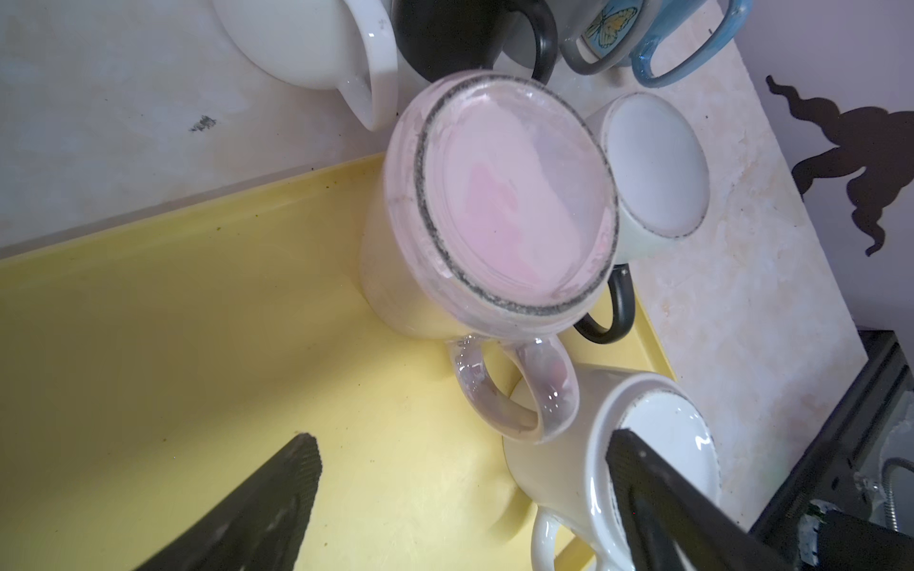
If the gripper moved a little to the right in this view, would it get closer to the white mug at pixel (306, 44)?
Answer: no
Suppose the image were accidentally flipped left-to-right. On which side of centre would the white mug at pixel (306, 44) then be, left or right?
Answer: right
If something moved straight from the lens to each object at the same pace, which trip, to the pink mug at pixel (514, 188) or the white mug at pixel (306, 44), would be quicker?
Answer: the pink mug
